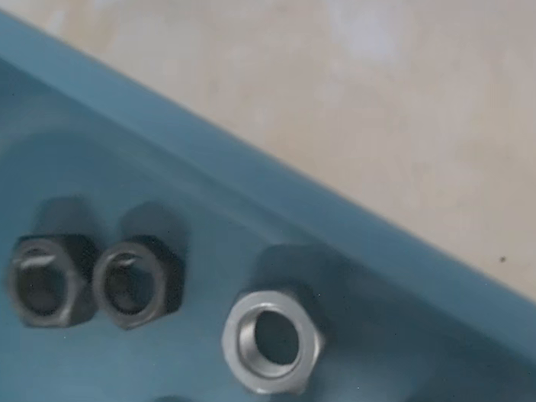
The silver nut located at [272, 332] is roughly 25 millimeters across.
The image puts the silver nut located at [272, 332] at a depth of 130 millimeters.
